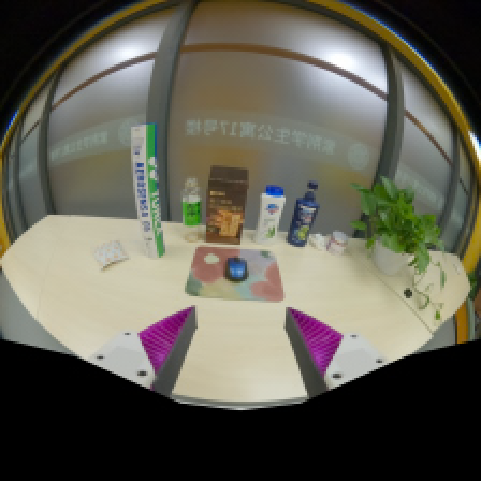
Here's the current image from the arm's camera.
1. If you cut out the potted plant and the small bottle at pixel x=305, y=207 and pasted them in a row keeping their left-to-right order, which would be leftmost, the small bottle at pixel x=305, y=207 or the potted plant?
The small bottle.
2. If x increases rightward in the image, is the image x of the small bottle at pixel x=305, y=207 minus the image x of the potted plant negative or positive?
Negative.
